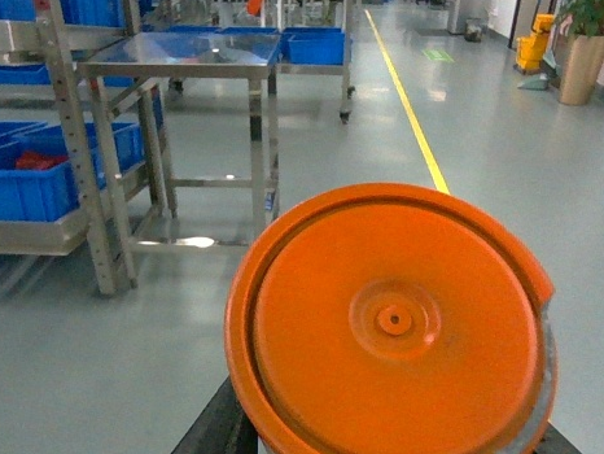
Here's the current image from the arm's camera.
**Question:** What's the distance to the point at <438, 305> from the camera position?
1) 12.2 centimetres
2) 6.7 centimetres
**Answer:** 2

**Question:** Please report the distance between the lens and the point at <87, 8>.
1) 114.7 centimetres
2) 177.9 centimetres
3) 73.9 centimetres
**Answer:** 2

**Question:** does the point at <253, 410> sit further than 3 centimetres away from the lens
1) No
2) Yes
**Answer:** 2

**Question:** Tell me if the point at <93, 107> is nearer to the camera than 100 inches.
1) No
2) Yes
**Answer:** 2

